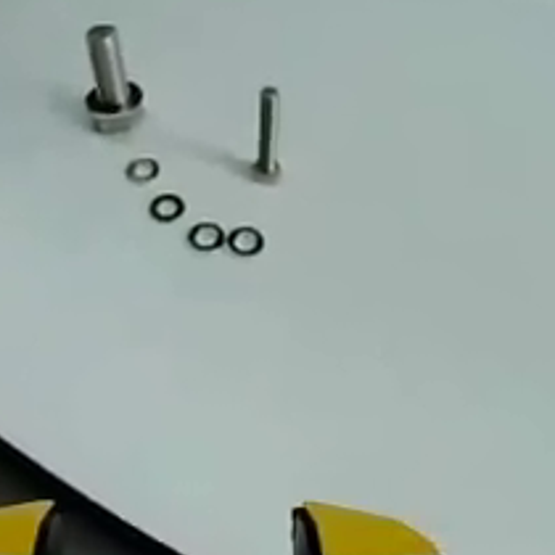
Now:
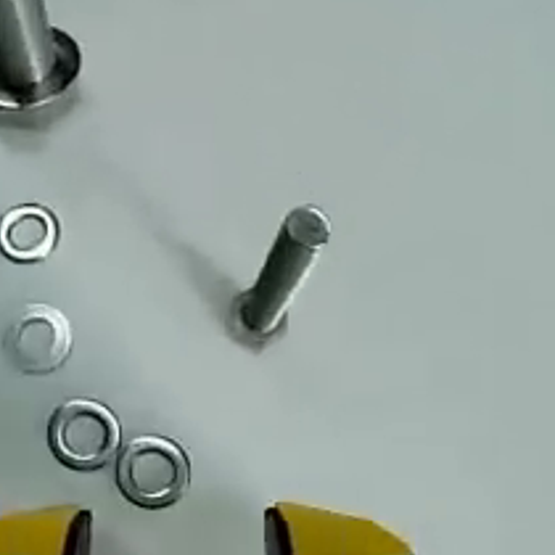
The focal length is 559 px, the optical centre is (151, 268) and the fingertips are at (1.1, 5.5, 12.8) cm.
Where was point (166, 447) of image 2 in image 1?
[250, 226]
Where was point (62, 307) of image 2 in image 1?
[173, 192]
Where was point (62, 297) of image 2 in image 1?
[170, 187]
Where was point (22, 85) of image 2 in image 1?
[115, 107]
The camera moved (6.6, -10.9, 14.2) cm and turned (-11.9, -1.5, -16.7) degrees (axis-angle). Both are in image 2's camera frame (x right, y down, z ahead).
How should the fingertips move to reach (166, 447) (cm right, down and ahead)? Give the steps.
Same point in image 1: (250, 226)
Lens distortion: small
Corrected for the turn = (250, 226) rotated by (11.9, 1.5, 16.7) degrees = (294, 141)
Disparity in y = 141 - 447 = -306 px
Pixels from centre = 141 - 268 = -127 px
Depth = (focal length × move down - pixels from centre × move ahead) / disparity = (559 × (-10.9) - (-127) × 14.2) / (-306) = (-6093.1 - (-1803.4)) / (-306) = -4289.7 / (-306) = 14.0 cm
Right of the camera ≈ 0.4 cm
Down from the camera ≈ 4.7 cm
From the fingertips = (right, down, depth) - fingertips = (0.4, 4.7, 14.0) - (1.1, 5.5, 12.8) = (-0.7, -0.8, 1.2) cm
Is that point where the fingertips would close? maybe
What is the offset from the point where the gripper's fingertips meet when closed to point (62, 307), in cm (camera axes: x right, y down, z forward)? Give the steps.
Same point in image 1: (173, 192)
Lens distortion: small
Corrected for the turn = (173, 192) rotated by (11.9, 1.5, 16.7) degrees = (228, 82)
Disparity in y = 82 - 307 = -225 px
Pixels from centre = 82 - 268 = -186 px
Depth = (focal length × move down - pixels from centre × move ahead) / disparity = (559 × (-10.9) - (-186) × 14.2) / (-225) = (-6093.1 - (-2641.2)) / (-225) = -3451.9 / (-225) = 15.3 cm
Right of the camera = (x - centre x) × depth / focal length = (62 - 151) × 15.3 / 559 = -2.4 cm
Down from the camera = (y - centre y) × depth / focal length = (307 - 268) × 15.3 / 559 = 1.1 cm
From the fingertips = (right, down, depth) - fingertips = (-2.4, 1.1, 15.3) - (1.1, 5.5, 12.8) = (-3.5, -4.4, 2.5) cm
Is that point where the fingertips would close? no
